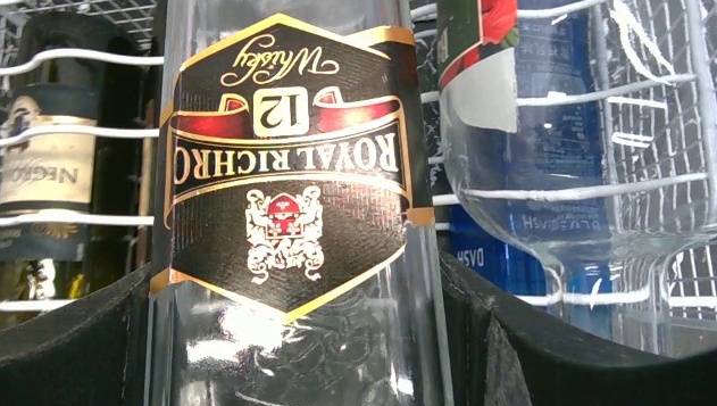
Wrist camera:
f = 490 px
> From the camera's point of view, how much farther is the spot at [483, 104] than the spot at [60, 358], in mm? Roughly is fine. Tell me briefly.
Around 63 mm, I think.
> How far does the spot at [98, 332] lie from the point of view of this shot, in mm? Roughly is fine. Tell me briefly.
Its depth is about 86 mm.
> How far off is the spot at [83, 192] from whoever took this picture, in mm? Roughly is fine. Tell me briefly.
Its depth is about 267 mm.
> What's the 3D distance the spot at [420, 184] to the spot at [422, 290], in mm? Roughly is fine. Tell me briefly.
~23 mm
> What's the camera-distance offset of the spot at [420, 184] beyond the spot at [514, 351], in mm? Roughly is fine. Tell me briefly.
Looks like 29 mm.
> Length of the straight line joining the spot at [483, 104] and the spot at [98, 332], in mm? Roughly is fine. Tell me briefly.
Somewhere around 109 mm.
